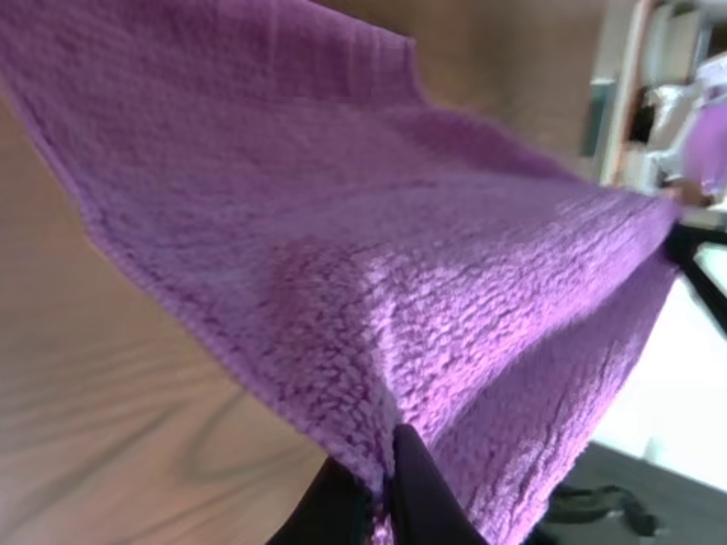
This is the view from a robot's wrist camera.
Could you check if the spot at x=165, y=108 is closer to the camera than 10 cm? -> no
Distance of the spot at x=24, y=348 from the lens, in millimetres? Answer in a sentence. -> Along the camera's viewing axis, the spot at x=24, y=348 is 202 mm out.
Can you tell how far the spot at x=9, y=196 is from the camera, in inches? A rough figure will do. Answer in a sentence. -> Seen from the camera, the spot at x=9, y=196 lies at a depth of 7 in.
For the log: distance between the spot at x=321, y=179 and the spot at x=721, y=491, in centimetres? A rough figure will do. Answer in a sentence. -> Measured in 3D, the distance from the spot at x=321, y=179 to the spot at x=721, y=491 is 315 cm.
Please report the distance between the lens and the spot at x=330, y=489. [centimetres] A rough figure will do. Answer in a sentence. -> The camera is separated from the spot at x=330, y=489 by 7 cm.
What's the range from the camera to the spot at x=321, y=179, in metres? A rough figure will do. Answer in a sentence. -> Along the camera's viewing axis, the spot at x=321, y=179 is 0.26 m out.
